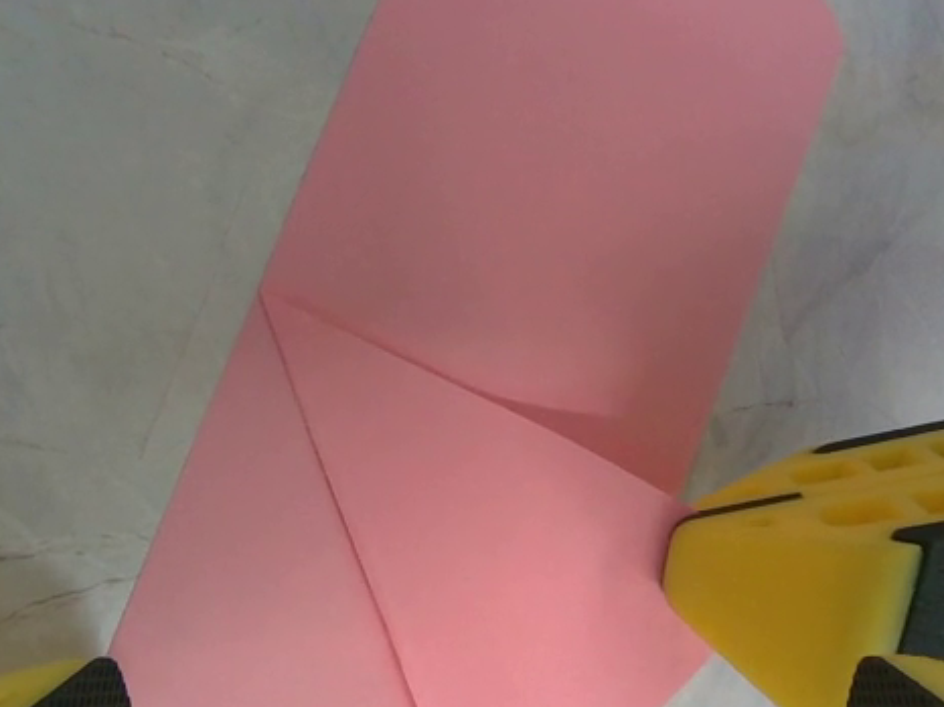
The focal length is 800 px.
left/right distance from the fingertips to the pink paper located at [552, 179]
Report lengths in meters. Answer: 0.01 m to the right to line up with the pink paper located at [552, 179].
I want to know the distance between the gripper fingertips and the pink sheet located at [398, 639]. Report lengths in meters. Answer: It's 0.04 m.
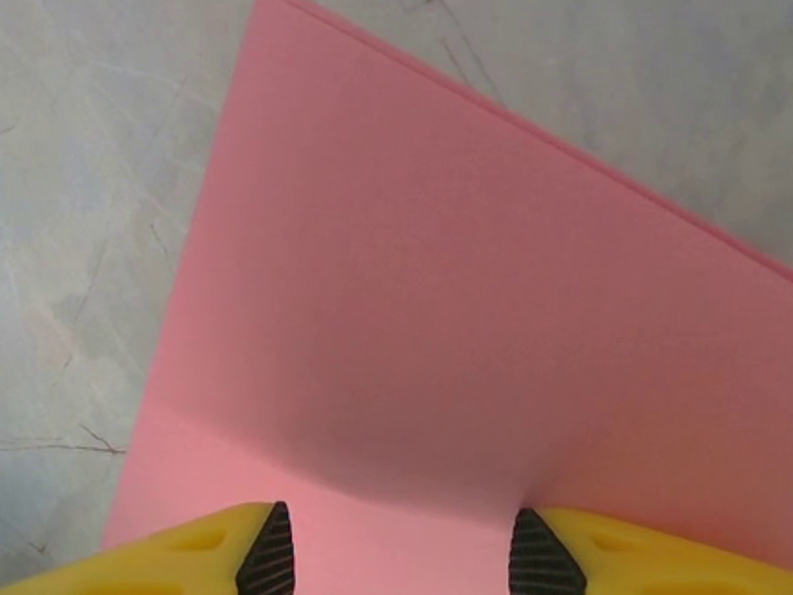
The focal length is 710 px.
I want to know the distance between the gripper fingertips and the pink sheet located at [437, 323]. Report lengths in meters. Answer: It's 0.03 m.
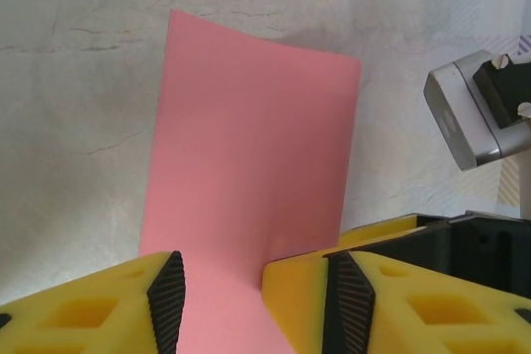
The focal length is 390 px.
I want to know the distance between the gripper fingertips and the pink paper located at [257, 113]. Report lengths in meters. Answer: It's 0.07 m.
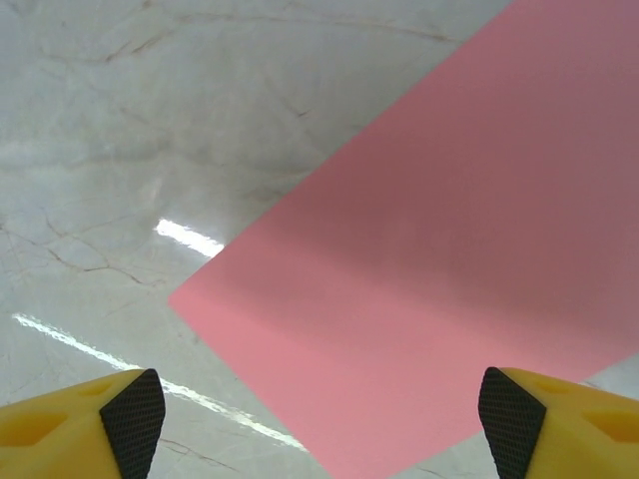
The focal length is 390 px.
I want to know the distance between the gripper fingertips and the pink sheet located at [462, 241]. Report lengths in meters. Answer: It's 0.06 m.
